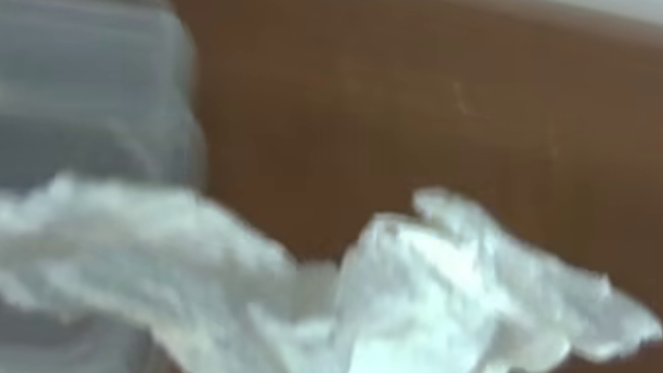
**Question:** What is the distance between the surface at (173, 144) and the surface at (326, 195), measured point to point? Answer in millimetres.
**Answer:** 102

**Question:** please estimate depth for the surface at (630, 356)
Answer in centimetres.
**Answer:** 38.3

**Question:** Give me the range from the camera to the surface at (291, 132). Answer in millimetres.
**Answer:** 431

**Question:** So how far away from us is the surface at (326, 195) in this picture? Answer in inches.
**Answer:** 16.1

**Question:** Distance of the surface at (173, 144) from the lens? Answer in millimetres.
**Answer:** 403

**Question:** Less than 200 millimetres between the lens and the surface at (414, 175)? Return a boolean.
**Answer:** false

